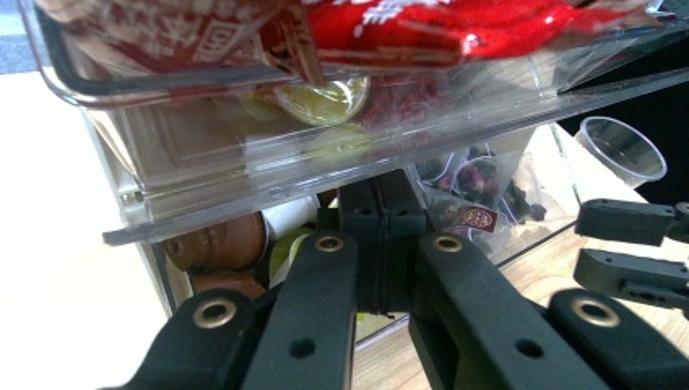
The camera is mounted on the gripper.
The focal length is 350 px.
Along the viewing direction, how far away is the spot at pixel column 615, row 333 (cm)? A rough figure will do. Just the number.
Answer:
5
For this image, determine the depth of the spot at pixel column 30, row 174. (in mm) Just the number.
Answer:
251
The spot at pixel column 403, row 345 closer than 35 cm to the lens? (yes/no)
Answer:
Yes.
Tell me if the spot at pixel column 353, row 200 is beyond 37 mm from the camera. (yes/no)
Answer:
Yes.
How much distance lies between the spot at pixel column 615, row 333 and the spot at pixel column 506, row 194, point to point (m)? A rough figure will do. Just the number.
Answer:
0.21
